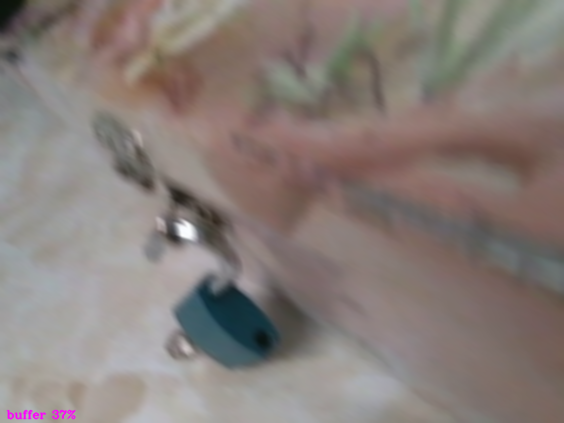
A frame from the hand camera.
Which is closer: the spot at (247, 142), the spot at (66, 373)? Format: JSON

{"result": "spot at (247, 142)"}

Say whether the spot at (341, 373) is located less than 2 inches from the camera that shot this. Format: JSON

{"result": false}

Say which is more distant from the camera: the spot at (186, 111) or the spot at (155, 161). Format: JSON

{"result": "spot at (155, 161)"}

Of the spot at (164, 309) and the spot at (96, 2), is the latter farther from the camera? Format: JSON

{"result": false}

